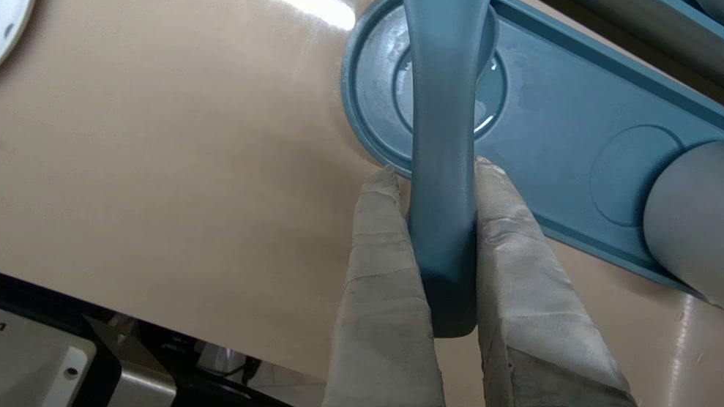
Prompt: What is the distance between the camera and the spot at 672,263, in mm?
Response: Roughly 289 mm

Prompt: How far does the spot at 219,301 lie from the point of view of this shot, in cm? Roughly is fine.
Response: Roughly 36 cm

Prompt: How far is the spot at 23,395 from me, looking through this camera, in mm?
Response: Roughly 381 mm

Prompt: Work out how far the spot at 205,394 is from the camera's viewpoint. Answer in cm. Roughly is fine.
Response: Roughly 44 cm

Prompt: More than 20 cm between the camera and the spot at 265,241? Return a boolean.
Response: True

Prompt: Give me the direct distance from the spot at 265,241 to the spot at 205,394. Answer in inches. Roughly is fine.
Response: Roughly 7 in

